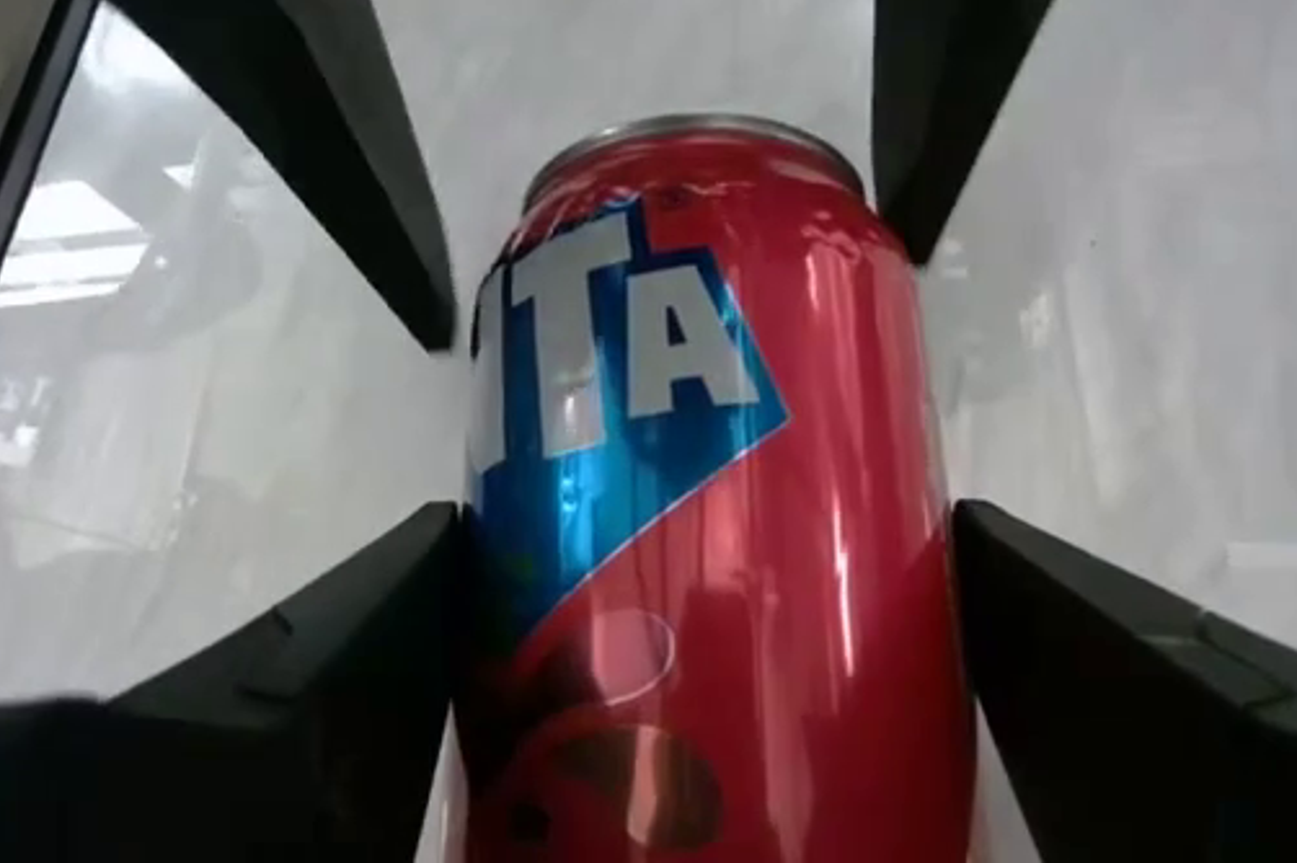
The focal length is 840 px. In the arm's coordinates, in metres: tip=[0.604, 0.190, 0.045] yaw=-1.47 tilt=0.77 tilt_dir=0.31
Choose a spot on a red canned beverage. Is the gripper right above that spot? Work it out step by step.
Red canned beverage: at (714, 696)
Where the gripper would land: (716, 540)
Offset right in the image ~ 0.003 m
Offset up in the image ~ -0.020 m
Image right, in the arm's axes = (cos(yaw), sin(yaw)) = (cos(-1.47), sin(-1.47)) = (0.101, -0.995)
Image up, in the arm's axes = (-sin(yaw), cos(yaw)) = (0.995, 0.101)
Move = offset right * image right + offset up * image up = 0.003 * (0.101, -0.995) + (-0.020) * (0.995, 0.101) = (-0.020, -0.005) m
Goal = tip + move = (0.604, 0.190) + (-0.020, -0.005) = (0.584, 0.185) m
Length of the move = sqrt((-0.020)**2 + (-0.005)**2) = 0.021 m
Lined up (within 0.02 m)? 0.021 >= 0.02, so no
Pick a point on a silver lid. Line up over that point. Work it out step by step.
Silver lid: at (644, 130)
Where the gripper would land: (716, 540)
Offset right in the image ~ -0.004 m
Offset up in the image ~ 0.045 m
Image right, in the arm's axes = (cos(yaw), sin(yaw)) = (cos(-1.47), sin(-1.47)) = (0.101, -0.995)
Image up, in the arm's axes = (-sin(yaw), cos(yaw)) = (0.995, 0.101)
Move = offset right * image right + offset up * image up = -0.004 * (0.101, -0.995) + 0.045 * (0.995, 0.101) = (0.044, 0.009) m
Goal = tip + move = (0.604, 0.190) + (0.044, 0.009) = (0.648, 0.199) m
Length of the move = sqrt(0.044**2 + 0.009**2) = 0.045 m
Lined up before moving (within 0.02 m)? 0.045 >= 0.02, so no
